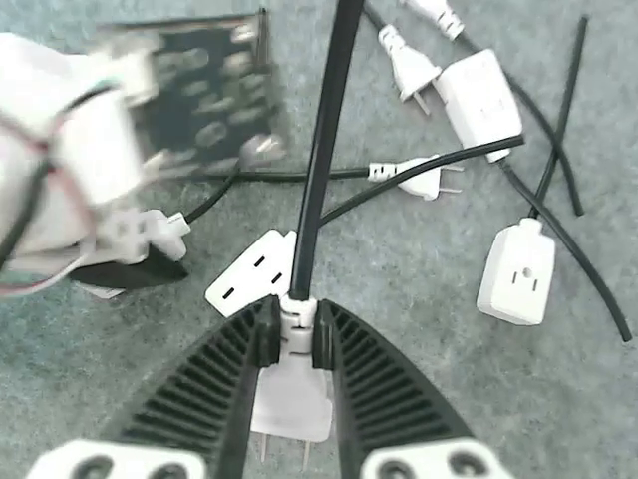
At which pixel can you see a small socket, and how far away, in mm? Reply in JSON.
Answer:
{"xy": [517, 270], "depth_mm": 239}

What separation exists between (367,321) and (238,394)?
16.3 cm

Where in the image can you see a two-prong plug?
(291, 400)

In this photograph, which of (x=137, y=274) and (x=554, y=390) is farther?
(x=554, y=390)

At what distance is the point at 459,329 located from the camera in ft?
0.837

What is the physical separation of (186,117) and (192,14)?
7.00 inches

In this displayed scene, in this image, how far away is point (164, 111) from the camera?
0.102 m

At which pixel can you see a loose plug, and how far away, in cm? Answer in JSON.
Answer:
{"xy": [419, 180], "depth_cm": 24.5}

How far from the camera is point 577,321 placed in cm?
26.3

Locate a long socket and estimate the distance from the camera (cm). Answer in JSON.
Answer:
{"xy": [478, 100], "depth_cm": 24.1}

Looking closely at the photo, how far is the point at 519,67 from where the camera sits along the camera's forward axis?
26.7 cm

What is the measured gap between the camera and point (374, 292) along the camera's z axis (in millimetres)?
251

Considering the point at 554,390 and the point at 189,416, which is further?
the point at 554,390

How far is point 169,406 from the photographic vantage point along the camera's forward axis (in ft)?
0.279

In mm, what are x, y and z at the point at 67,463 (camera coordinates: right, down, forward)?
(-40, 35, 69)

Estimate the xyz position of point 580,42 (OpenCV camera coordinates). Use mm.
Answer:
(151, -119, 271)

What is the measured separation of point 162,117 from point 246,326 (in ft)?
0.178

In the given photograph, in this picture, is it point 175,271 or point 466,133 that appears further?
point 466,133

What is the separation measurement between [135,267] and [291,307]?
8.4cm

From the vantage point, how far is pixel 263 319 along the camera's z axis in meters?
0.117

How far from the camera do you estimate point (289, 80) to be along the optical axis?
25.2cm
